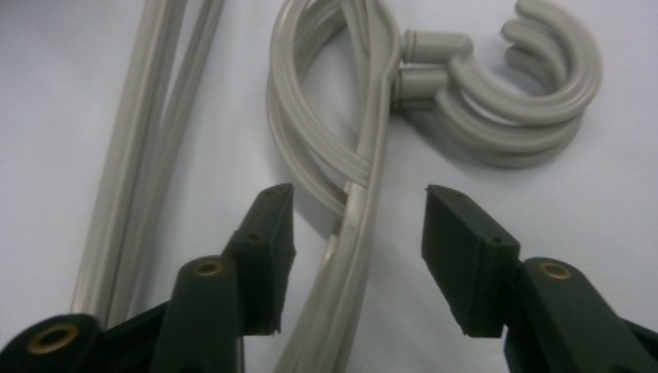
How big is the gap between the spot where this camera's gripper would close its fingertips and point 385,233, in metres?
0.035

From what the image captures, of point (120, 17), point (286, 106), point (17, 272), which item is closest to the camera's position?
point (286, 106)

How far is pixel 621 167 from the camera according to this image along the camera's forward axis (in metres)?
0.142

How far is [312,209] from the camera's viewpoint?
148 millimetres

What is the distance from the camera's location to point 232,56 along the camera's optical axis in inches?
7.24

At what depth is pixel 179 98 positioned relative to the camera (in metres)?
0.176

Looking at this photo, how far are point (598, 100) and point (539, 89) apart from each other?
26mm

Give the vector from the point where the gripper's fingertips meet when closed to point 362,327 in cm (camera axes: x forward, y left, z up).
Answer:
(1.6, -0.4, -4.7)

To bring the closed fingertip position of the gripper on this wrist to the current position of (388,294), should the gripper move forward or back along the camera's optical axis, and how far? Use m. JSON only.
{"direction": "forward", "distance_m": 0.019}

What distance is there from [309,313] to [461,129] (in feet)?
0.320

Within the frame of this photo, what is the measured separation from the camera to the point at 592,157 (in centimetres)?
14.5

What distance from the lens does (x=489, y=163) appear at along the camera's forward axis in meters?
0.145

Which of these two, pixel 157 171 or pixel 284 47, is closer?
pixel 284 47

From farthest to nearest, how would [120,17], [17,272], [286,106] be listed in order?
[120,17]
[17,272]
[286,106]

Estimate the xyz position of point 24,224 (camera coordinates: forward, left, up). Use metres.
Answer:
(0.157, 0.143, -0.018)

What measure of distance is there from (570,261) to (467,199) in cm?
7.5

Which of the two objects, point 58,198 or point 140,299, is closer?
point 140,299

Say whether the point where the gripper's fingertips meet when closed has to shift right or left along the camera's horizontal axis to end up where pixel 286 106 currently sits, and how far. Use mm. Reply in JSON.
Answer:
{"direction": "left", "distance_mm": 25}

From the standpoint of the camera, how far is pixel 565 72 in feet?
0.477

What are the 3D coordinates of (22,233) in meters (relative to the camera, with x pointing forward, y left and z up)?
(0.155, 0.142, -0.022)

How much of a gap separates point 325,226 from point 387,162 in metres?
0.040

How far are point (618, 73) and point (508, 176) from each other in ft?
0.258

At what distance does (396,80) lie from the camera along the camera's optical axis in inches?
5.72

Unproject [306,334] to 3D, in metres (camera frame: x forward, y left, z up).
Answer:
(0.123, 0.008, -0.054)

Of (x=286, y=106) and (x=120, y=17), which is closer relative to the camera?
(x=286, y=106)

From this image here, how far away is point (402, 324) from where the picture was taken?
127mm

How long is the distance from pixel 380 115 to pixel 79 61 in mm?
181
